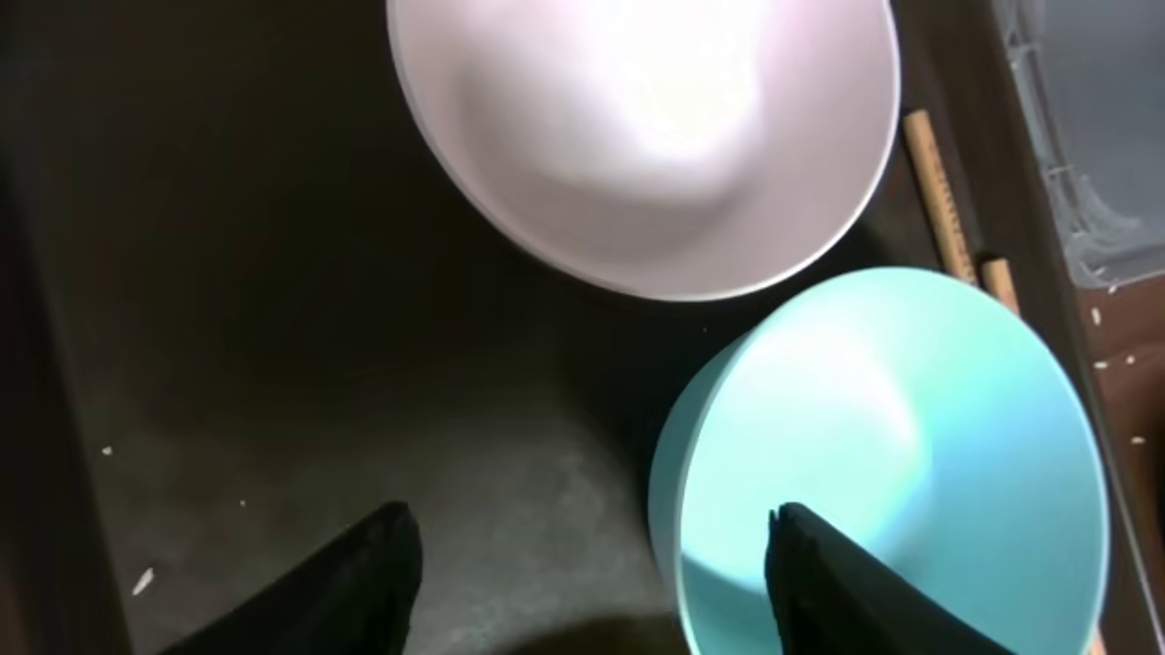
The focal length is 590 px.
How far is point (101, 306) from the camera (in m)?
0.136
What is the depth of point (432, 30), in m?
0.121
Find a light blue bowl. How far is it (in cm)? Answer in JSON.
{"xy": [887, 412], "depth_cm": 19.0}
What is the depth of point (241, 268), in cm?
14.4
